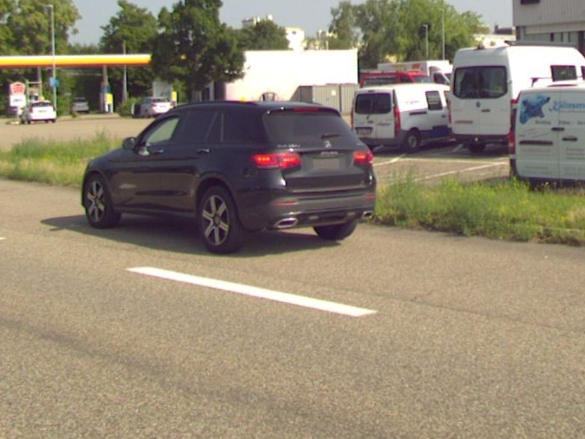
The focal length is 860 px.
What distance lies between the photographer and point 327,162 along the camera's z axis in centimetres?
832

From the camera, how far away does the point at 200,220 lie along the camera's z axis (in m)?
9.81

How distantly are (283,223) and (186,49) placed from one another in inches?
2216

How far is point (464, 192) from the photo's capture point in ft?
36.2

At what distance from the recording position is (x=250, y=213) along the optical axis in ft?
29.6

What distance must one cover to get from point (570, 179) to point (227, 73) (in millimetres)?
50551

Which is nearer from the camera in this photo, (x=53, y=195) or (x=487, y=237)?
(x=487, y=237)

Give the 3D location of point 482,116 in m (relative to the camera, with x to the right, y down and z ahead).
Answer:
(4.53, -2.36, 20.04)

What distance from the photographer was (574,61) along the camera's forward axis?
2171 cm

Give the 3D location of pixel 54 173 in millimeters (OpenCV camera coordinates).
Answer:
(-5467, -1069, 20328)

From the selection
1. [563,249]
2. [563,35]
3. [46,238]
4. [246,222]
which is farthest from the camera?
[563,35]

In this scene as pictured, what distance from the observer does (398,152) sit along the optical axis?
8757 millimetres

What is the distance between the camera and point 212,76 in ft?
207

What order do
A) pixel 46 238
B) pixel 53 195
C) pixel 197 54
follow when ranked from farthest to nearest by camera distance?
pixel 197 54
pixel 53 195
pixel 46 238

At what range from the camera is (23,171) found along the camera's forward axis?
20.6 m

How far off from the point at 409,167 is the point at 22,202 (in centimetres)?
963

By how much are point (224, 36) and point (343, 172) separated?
5684 cm

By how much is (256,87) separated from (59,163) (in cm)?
4446

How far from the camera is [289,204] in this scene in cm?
861

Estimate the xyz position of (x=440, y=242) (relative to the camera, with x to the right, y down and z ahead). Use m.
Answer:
(1.84, 0.26, 10.62)

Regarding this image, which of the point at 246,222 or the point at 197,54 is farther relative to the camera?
the point at 197,54

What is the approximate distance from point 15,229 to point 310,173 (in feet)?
19.0

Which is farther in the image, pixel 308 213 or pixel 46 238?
pixel 46 238
